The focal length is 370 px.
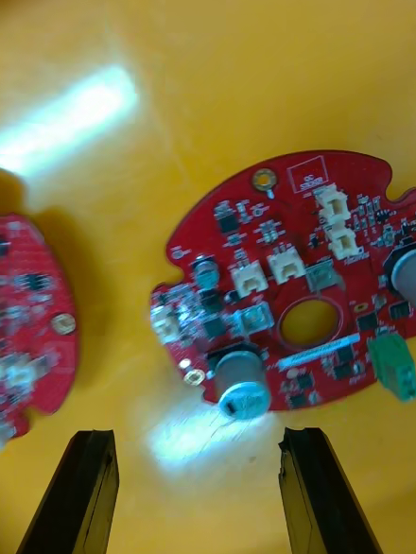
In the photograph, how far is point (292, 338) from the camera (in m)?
0.125

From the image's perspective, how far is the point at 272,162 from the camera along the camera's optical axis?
95mm

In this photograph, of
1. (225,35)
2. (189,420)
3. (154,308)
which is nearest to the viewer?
(225,35)

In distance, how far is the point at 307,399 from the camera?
0.135 meters

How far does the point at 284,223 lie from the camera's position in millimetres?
103

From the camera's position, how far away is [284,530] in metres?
0.159

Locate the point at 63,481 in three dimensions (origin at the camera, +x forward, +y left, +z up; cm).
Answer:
(8.3, 3.2, -4.6)

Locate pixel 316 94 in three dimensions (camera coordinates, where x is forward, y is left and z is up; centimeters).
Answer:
(10.4, -3.1, 5.2)

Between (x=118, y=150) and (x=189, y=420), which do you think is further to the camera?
(x=189, y=420)

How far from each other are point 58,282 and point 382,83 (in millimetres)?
108

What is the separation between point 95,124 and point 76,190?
0.066ft

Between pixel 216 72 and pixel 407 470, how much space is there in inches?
6.38

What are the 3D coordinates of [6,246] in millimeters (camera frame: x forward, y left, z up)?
(102, 57, 9)

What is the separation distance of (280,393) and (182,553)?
0.091 meters

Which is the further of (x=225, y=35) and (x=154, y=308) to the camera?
(x=154, y=308)

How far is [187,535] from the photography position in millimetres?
159

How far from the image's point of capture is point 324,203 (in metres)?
0.095

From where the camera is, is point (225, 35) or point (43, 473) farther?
point (43, 473)

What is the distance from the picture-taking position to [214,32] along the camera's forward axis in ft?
0.322

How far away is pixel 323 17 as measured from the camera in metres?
0.098

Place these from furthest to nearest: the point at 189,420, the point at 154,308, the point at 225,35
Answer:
the point at 189,420
the point at 154,308
the point at 225,35

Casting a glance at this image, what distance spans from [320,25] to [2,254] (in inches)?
4.27

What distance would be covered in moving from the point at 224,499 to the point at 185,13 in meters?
0.171
